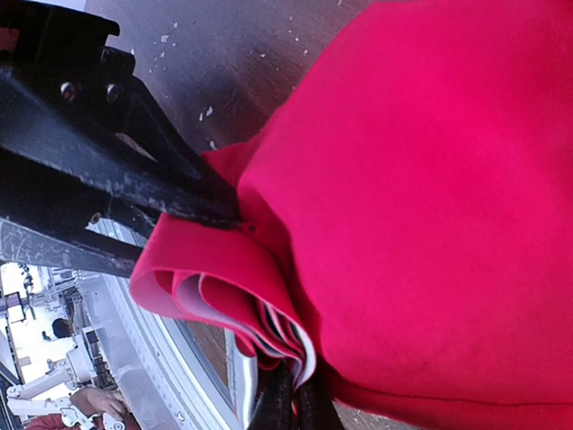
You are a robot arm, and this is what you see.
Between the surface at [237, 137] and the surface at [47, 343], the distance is 3.446 m.
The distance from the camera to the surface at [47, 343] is 2.168 m.
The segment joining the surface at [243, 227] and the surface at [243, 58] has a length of 0.068 m.
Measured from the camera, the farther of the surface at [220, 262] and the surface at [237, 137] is the surface at [237, 137].
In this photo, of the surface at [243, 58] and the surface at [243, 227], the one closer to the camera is the surface at [243, 227].
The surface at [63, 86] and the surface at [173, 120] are 0.079 m apart.
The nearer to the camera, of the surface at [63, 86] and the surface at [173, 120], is the surface at [63, 86].
